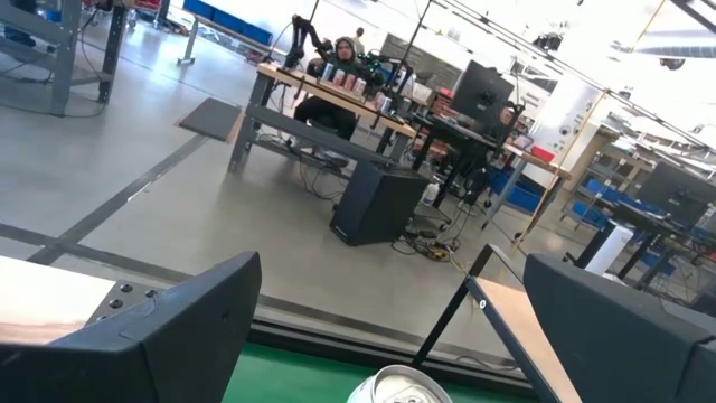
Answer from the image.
Operator question: how far should I jog the arm left/right and up/down to center on the canned beverage at (398, 385)? Round it. Write numbers in words.
Right one inch and down nine inches
What distance separates the canned beverage at (398, 385) from the camera? Round it. Write numbers in words.
Fourteen inches
